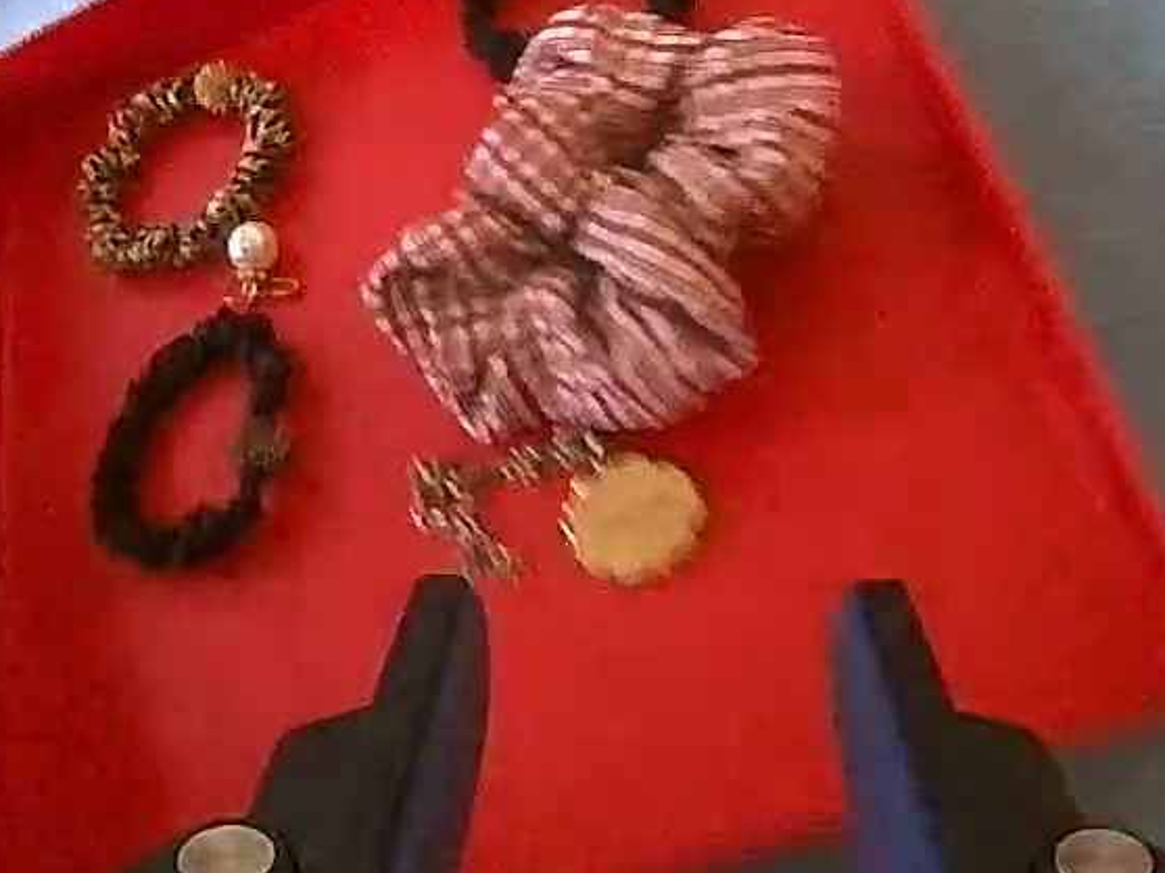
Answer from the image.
Of the right or left border of the picture, which does the red tray at (178, 719) sit nearer to? Return JSON.
Answer: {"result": "left"}
Relative to the red tray at (178, 719), is steering to the right a move away from or toward it? Return JSON.
Answer: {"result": "away from"}
